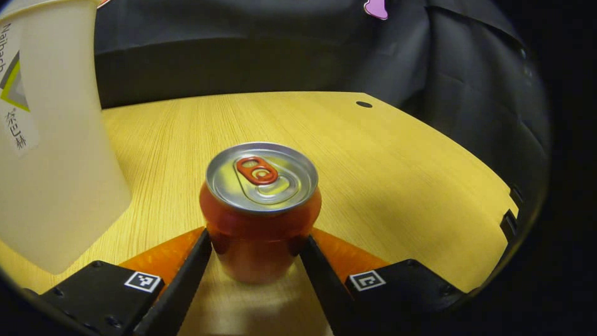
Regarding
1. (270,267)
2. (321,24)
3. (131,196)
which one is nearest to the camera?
(270,267)

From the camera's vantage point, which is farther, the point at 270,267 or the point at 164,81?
the point at 164,81

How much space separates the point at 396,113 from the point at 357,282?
603mm

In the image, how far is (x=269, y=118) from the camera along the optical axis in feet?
1.298

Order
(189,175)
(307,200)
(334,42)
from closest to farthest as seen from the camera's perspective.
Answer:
(307,200)
(189,175)
(334,42)

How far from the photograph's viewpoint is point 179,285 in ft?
0.220

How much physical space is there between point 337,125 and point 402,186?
20.3 centimetres

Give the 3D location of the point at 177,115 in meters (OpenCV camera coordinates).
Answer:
(-0.258, -0.129, 0.365)

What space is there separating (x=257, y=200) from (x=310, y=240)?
0.211 feet

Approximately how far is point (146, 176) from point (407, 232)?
1.079ft

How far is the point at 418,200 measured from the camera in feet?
0.783

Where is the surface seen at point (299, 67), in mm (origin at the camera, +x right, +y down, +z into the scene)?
(15, -333, 525)

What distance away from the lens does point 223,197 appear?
0.257ft

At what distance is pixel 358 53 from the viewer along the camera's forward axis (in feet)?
1.805

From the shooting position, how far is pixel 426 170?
30.1 cm

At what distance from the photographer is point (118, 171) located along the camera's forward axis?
0.474 feet

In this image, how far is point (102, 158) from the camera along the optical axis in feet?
0.381

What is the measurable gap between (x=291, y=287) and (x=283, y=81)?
0.570m

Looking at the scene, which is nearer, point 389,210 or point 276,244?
point 276,244

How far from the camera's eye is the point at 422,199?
24.1 centimetres

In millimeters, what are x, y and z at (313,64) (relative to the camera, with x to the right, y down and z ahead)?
(61, -352, 540)

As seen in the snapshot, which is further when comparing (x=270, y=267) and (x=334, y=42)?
(x=334, y=42)

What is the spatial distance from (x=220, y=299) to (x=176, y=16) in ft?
1.829
